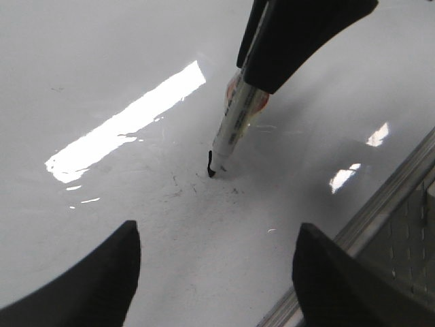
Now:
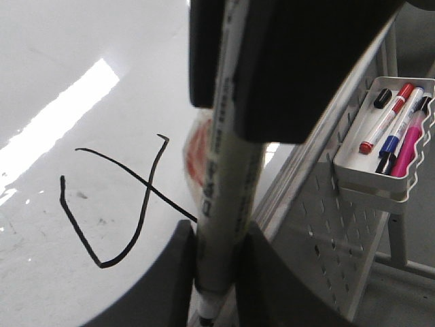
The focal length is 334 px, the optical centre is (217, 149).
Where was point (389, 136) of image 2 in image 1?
out of view
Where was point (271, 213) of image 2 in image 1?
[372, 218]
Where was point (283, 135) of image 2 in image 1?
moved
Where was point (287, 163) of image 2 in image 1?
[392, 178]
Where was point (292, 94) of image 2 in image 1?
moved
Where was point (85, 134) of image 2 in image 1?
hidden
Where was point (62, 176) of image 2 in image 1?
[210, 152]
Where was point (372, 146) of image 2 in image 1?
out of view
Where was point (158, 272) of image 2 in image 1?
on the gripper
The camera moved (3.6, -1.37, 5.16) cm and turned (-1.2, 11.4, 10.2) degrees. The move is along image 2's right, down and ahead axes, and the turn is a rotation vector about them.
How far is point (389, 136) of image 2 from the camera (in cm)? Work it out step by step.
Match in image 1: out of view, so can't triangulate
Estimated depth ≈ 46.7 cm
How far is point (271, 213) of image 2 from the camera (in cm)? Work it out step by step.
Match in image 1: (372, 218)
Lens distortion: small
Without the rotation = (372, 218) rotated by (1.2, -11.4, -10.2) degrees = (305, 185)
Shift in x = 305 − 271 = 34 px
Pixels from centre = 305 − 217 = 88 px
Depth = (focal length × move right − pixels from centre × move ahead) ÷ shift = (334 × 3.6 − 88 × 5.16) ÷ 34 = (1202.4 − 454.08) ÷ 34 = 748.32 ÷ 34 = 22.0 cm
